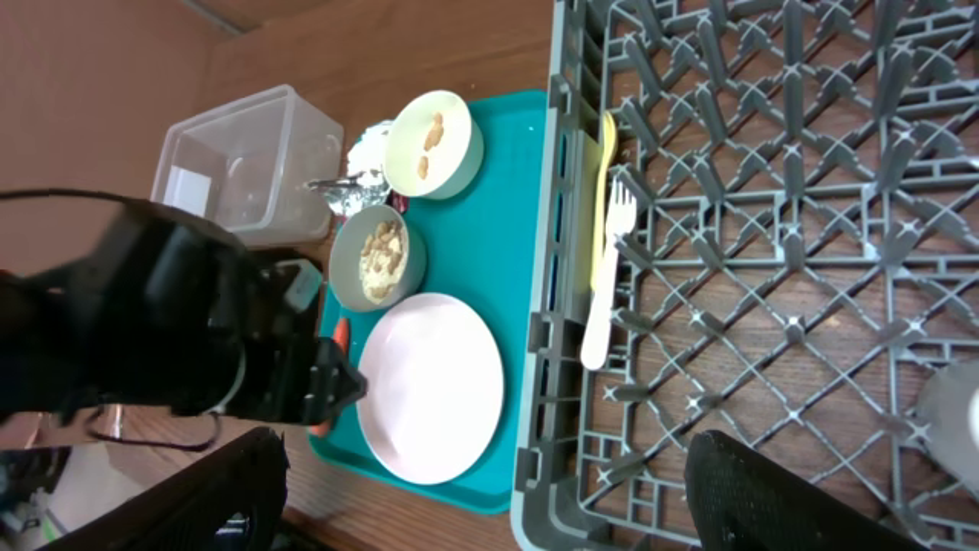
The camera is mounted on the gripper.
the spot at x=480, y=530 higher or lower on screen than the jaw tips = lower
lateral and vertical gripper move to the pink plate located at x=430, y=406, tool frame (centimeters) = left 5.8 / down 26.4
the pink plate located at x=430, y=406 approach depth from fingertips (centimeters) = 33.4
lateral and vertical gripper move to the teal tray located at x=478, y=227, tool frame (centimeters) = left 1.0 / down 10.2
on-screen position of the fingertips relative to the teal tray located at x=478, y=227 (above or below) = below
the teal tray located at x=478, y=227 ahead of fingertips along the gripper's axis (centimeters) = 42.5
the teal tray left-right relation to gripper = left
